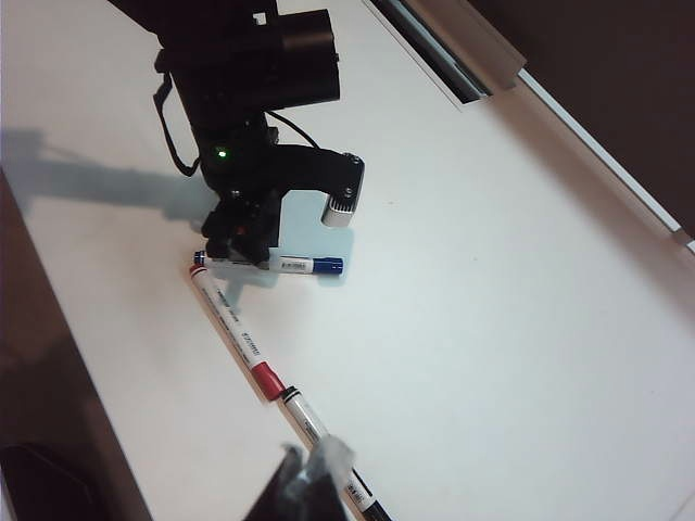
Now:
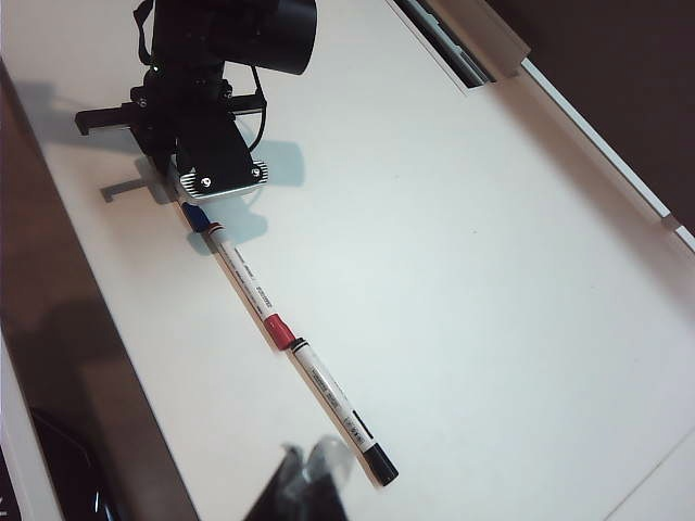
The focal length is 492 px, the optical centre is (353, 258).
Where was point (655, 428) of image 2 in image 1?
[674, 463]
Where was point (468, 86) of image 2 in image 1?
[463, 101]
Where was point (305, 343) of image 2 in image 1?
[297, 392]
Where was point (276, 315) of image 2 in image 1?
[264, 363]
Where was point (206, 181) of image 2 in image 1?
moved
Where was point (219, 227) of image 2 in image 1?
[202, 269]
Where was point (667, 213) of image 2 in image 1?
[677, 227]
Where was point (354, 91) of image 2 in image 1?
[344, 113]
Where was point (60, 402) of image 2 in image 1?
[60, 435]
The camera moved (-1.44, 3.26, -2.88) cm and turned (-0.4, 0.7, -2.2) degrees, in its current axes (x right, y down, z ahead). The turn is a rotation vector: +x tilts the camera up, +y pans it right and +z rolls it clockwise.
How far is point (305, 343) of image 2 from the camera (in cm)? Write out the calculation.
Match in image 1: (297, 392)
Lens distortion: small
With the camera's turn undone = (297, 392) rotated by (0.4, -0.7, 2.2) degrees = (286, 386)
Parallax in y = 386 - 343 = 43 px
Pixels from centre = 386 - 258 = 128 px
Depth = (focal length * move down - pixels from centre * move ahead) / parallax = (492 * 3.26 - 128 * (-2.88)) / 43 = (1603.92 - (-368.64)) / 43 = 1972.56 / 43 = 45.9 cm
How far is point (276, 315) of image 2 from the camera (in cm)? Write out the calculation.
Match in image 1: (264, 363)
Lens distortion: small
With the camera's turn undone = (264, 363) rotated by (0.4, -0.7, 2.2) degrees = (254, 356)
Parallax in y = 356 - 315 = 41 px
Pixels from centre = 356 - 258 = 98 px
Depth = (focal length * move down - pixels from centre * move ahead) / parallax = (492 * 3.26 - 98 * (-2.88)) / 41 = (1603.92 - (-282.24)) / 41 = 1886.16 / 41 = 46.0 cm
